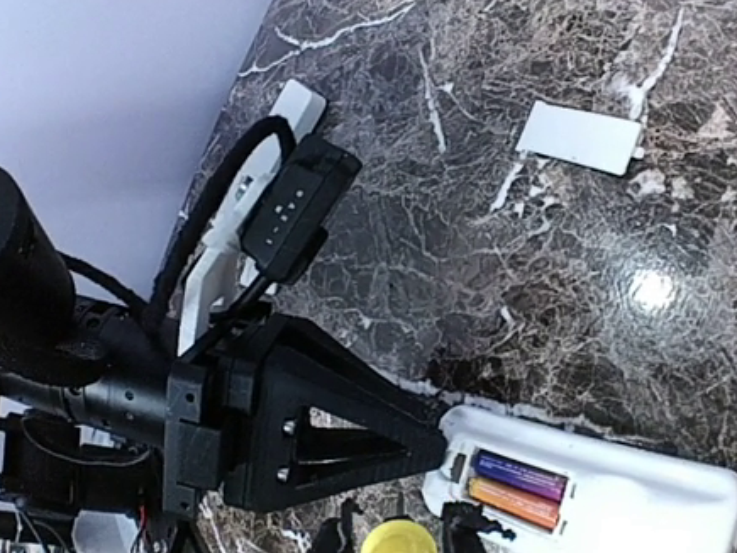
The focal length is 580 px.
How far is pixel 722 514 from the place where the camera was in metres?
0.14

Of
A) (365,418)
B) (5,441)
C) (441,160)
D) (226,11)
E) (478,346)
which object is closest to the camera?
(365,418)

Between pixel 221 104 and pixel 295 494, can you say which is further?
pixel 221 104

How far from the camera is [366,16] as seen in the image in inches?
16.11

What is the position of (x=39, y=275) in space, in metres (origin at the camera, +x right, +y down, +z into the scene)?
(-0.113, 0.001, 0.179)

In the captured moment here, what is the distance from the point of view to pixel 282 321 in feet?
0.80

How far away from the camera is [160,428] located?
21.2 cm

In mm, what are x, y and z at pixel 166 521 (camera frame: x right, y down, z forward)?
(-169, 205, 438)

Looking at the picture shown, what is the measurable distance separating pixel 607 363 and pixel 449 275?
9.7 centimetres

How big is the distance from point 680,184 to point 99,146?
0.56 m

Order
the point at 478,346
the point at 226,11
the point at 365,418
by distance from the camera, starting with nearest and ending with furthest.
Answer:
the point at 365,418 → the point at 478,346 → the point at 226,11

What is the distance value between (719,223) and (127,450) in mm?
520

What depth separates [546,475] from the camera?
19.1 cm

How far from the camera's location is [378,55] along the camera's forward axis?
0.38 meters

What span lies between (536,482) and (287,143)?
0.15 metres

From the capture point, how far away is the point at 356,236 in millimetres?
345

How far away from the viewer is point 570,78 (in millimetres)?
249

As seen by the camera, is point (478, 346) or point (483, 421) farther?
point (478, 346)

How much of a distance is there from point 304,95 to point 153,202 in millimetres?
279

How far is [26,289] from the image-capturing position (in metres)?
0.17

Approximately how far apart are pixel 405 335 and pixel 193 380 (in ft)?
0.43

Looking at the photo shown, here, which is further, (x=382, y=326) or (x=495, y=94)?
(x=382, y=326)

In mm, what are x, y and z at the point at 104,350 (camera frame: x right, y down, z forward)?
(-103, 29, 210)
